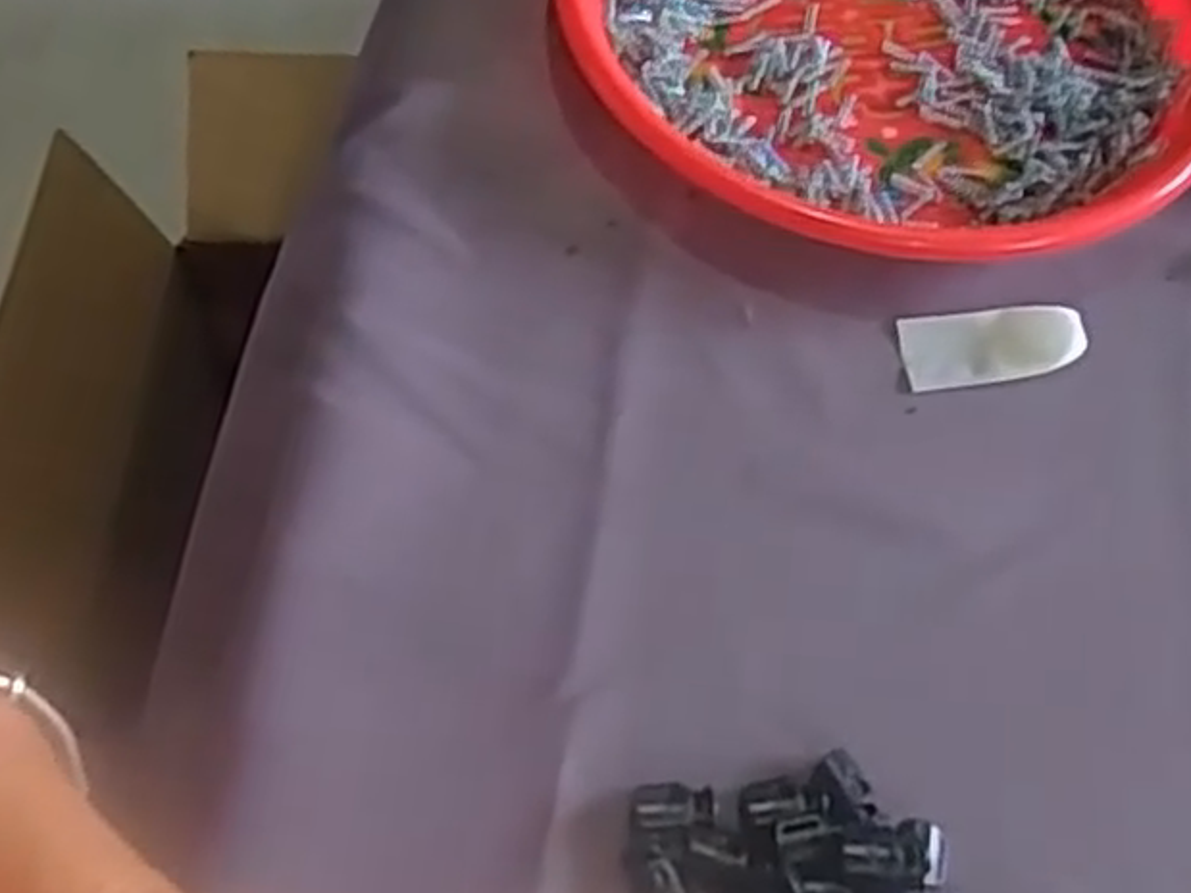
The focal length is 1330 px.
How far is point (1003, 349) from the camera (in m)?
0.411
